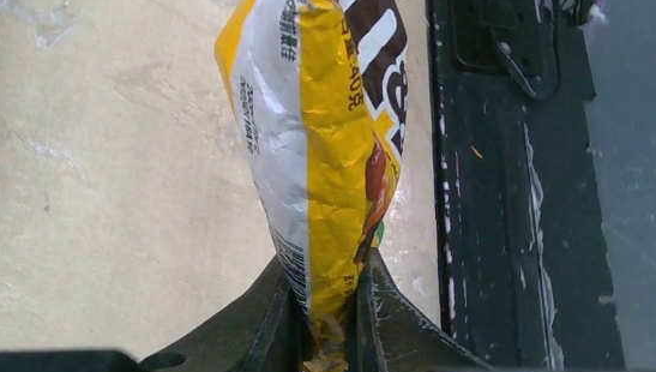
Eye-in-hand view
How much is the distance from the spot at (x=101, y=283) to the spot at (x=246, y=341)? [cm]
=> roughly 22.5 centimeters
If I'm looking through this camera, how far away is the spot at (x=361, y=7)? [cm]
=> roughly 9.3 centimeters
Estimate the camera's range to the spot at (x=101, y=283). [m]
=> roughly 0.279 meters
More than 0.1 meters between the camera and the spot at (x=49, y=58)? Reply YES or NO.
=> YES
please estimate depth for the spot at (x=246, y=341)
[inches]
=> roughly 3.2 inches
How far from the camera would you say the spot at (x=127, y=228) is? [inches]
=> roughly 11.5 inches
